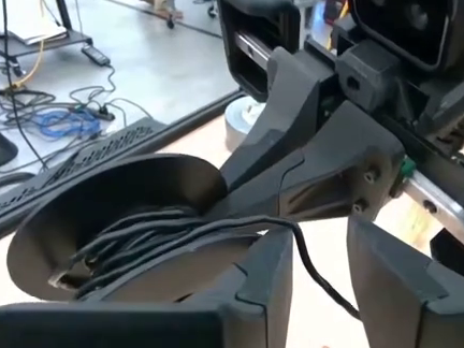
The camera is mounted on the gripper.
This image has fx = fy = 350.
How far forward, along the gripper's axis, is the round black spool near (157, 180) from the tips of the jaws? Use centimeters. The round black spool near (157, 180) is 1.0 cm ahead.
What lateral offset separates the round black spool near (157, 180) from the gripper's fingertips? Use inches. Just about 2.0 in left.
